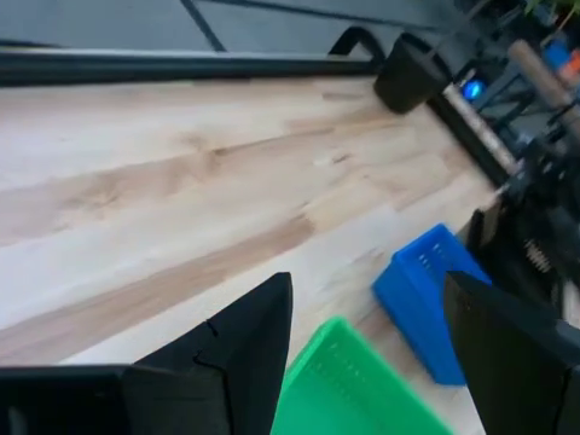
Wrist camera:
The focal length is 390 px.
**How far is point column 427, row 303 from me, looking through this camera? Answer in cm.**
36.1

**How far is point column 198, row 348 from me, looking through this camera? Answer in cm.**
6.6

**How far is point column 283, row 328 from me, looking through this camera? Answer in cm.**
9.1

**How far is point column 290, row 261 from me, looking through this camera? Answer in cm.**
38.7

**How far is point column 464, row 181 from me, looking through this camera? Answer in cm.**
66.6

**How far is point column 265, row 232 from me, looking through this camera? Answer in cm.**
39.2

